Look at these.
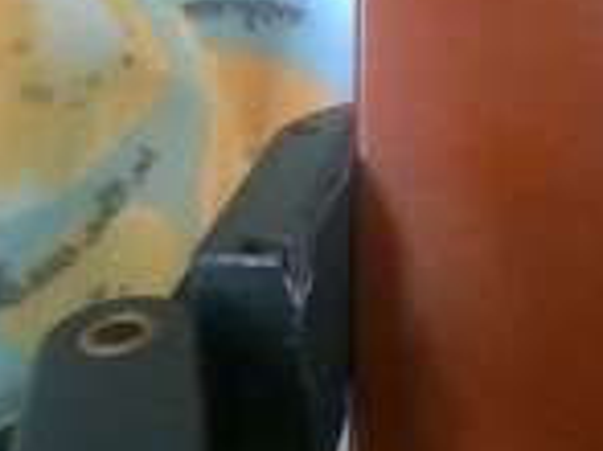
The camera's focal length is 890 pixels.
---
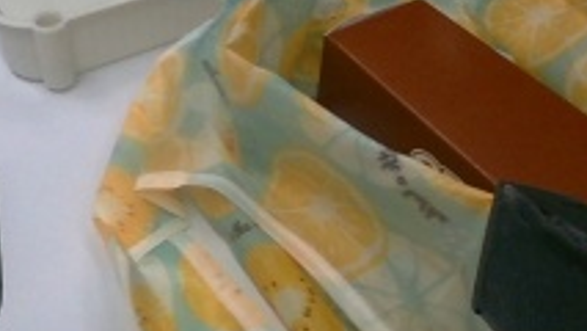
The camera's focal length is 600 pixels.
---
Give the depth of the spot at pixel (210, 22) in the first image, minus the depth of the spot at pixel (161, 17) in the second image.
-15.8 centimetres
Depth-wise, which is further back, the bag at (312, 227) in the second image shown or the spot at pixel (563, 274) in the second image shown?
the bag at (312, 227) in the second image shown
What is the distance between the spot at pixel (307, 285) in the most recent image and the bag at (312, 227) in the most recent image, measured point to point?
~2.1 centimetres
